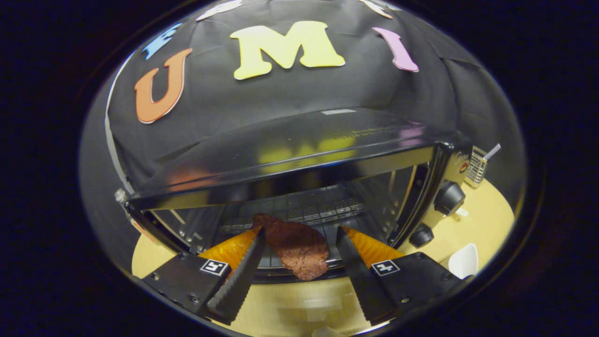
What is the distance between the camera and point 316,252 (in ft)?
0.441

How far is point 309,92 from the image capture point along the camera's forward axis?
1.324ft

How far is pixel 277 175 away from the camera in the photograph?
2.78 inches

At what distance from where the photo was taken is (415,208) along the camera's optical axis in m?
0.105

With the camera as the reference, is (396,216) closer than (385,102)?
Yes

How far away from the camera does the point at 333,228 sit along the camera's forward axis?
0.205 metres

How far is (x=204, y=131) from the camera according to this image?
15.33 inches

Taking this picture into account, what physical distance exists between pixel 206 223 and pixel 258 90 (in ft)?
1.377

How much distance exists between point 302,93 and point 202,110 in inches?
12.70

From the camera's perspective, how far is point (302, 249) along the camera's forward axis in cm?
13.9

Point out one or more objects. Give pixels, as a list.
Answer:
- wire rack (323,210)
- white dish (464,261)
- black toaster oven (290,150)
- pale yellow table (487,220)

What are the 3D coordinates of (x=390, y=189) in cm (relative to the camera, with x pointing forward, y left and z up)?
(14.2, -9.3, -2.3)

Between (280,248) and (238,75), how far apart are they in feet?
1.684

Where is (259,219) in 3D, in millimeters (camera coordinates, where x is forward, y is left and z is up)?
(184, 59, -73)

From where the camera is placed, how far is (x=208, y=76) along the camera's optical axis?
0.313 m

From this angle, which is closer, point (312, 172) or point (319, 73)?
point (312, 172)

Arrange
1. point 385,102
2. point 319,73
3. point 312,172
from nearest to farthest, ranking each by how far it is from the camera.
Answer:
point 312,172, point 319,73, point 385,102

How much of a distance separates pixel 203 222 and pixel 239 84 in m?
0.432
